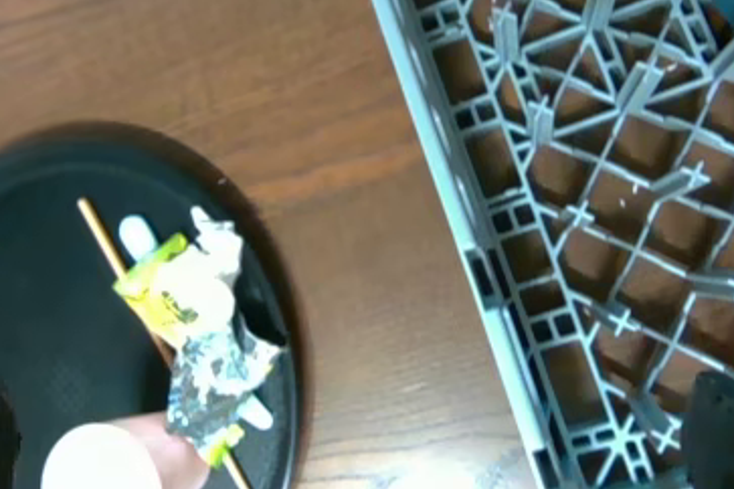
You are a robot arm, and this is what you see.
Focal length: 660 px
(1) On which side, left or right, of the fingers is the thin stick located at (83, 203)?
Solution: left
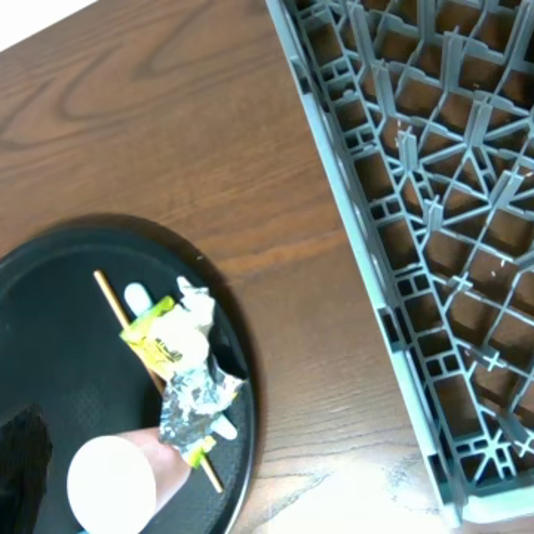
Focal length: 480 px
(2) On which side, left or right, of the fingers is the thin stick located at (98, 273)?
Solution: left
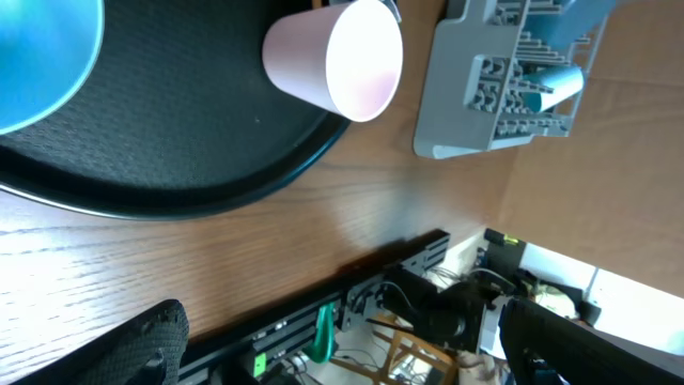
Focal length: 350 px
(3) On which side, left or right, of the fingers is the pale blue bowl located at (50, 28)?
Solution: left
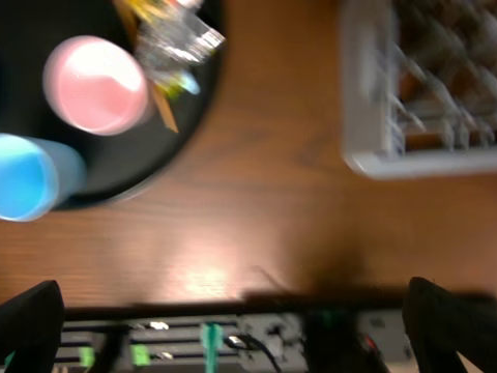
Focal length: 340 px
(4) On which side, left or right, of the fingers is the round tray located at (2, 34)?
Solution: left
